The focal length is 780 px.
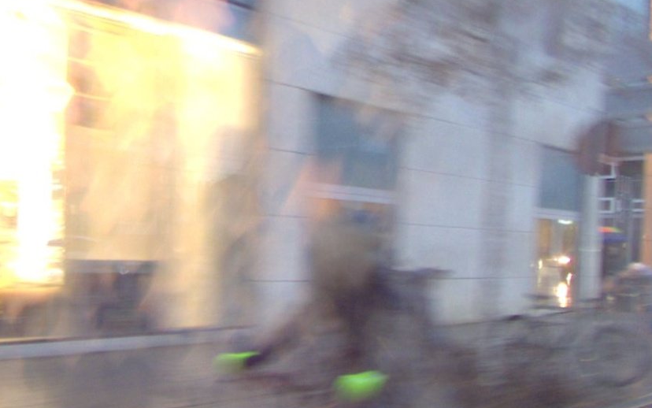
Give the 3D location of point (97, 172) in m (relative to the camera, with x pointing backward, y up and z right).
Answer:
(-9.19, 0.39, -2.75)

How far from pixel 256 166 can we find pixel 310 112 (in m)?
1.21

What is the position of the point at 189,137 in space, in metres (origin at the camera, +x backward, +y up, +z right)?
(-13.25, 1.10, -2.32)

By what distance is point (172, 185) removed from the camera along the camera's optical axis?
33.2 feet

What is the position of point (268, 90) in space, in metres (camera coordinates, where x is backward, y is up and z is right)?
(-11.30, 1.54, -0.84)

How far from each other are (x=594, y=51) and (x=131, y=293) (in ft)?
28.3

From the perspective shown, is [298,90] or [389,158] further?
[389,158]

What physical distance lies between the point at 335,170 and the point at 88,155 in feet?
14.8

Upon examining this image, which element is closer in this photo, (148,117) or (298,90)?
(298,90)

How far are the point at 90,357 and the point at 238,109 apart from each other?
4.41 meters

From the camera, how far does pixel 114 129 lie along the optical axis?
14203 mm

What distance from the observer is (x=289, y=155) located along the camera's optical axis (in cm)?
1150

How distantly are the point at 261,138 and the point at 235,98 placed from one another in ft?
2.19

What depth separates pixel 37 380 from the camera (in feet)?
23.3

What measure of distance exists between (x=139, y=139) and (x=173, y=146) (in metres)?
3.96

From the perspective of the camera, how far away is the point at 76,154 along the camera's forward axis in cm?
885

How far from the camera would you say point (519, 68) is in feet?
55.4

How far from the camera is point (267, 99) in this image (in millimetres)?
11304

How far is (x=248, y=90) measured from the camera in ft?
37.8

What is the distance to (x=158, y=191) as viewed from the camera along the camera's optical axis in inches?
397
